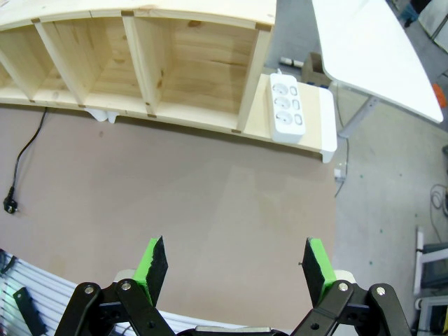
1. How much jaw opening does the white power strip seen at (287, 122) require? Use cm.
approximately 7.3 centimeters
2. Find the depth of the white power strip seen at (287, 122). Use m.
approximately 0.527 meters
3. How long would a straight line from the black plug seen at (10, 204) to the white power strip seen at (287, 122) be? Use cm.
approximately 69.5 centimeters
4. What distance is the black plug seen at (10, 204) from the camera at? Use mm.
approximately 464 millimeters
